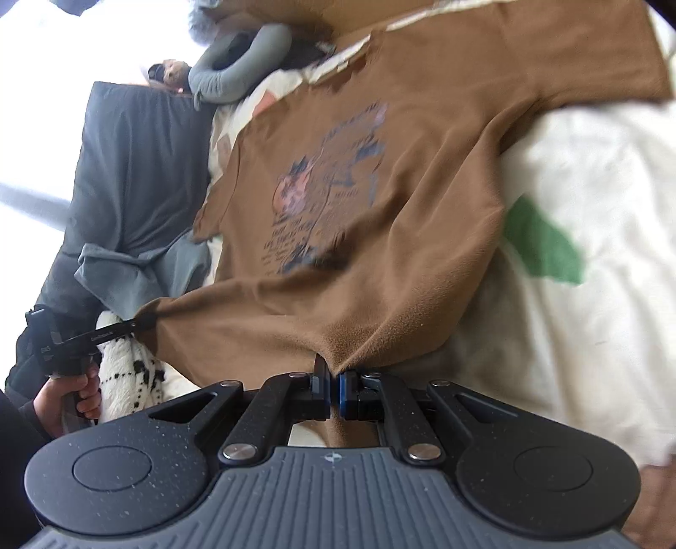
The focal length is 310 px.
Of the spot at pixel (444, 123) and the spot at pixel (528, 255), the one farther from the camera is the spot at pixel (444, 123).
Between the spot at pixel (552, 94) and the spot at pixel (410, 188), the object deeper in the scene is the spot at pixel (410, 188).
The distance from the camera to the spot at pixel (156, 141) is 66.7 centimeters.
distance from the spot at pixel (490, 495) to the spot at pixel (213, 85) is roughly 81.1 centimeters
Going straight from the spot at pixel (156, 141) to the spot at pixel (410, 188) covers 72.8 centimeters.
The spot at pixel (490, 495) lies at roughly 3.9 centimeters from the camera.
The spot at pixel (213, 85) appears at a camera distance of 59.6 centimeters.
